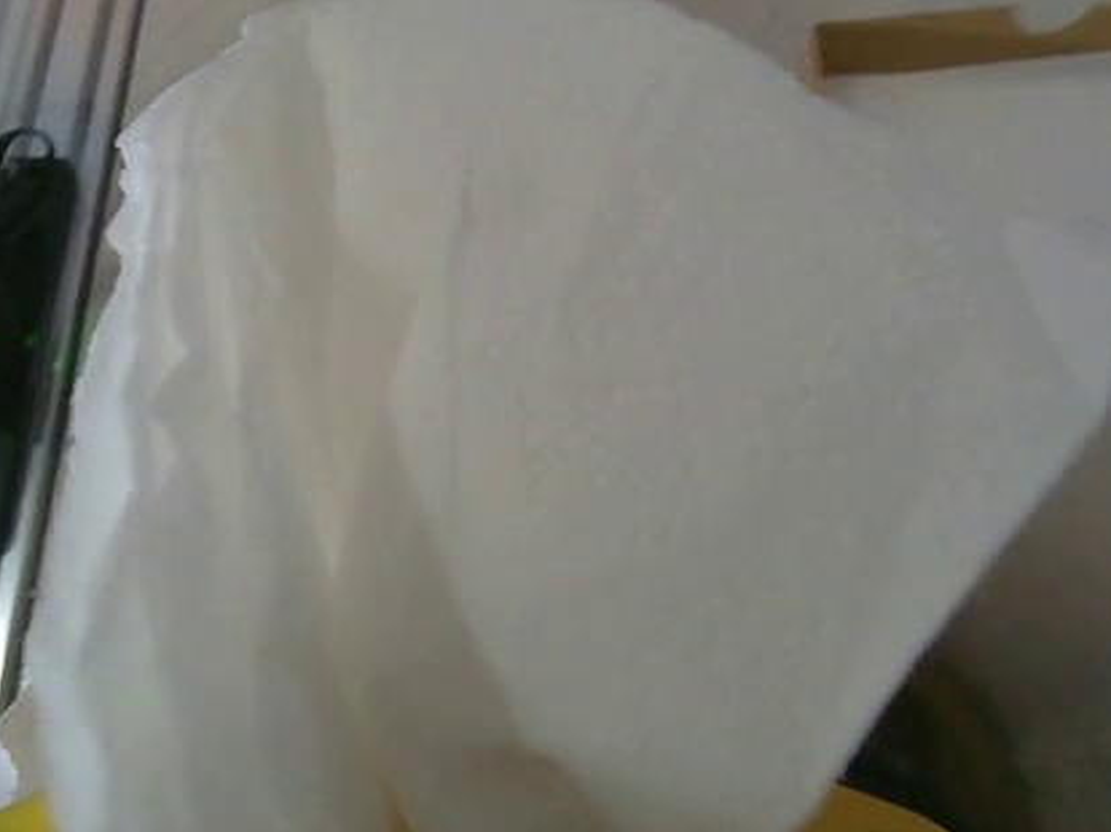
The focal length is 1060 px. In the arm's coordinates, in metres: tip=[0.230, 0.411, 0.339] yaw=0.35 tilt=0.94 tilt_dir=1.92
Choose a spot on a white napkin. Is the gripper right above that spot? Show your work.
White napkin: pixel (580, 425)
Spot straight below the gripper: (423, 742)
Offset right in the picture ≈ 0.011 m
Offset up in the picture ≈ 0.014 m
Picture right, in the arm's axes = (cos(yaw), sin(yaw)) = (cos(0.35), sin(0.35)) = (0.939, 0.343)
Picture up, in the arm's axes = (-sin(yaw), cos(yaw)) = (-0.343, 0.939)
Move = offset right × picture right + offset up × picture up = 0.011 × (0.939, 0.343) + 0.014 × (-0.343, 0.939) = (0.006, 0.017) m
New position = tip + move = (0.230, 0.411) + (0.006, 0.017) = (0.236, 0.428) m
Distance to move = √(0.006² + 0.017²) = 0.018 m
Lined up (within 0.02 m)? 0.018 < 0.02, so yes
